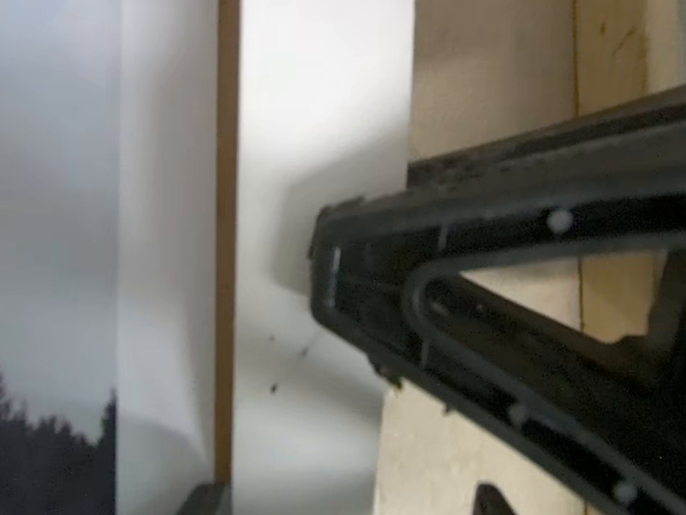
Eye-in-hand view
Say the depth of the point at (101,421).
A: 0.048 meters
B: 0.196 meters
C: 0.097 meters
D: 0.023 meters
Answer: C
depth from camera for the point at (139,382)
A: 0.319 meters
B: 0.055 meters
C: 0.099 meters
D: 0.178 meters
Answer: C
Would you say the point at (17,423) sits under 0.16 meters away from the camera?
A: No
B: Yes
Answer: B
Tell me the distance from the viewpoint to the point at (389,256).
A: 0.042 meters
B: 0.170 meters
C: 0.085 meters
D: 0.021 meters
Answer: C
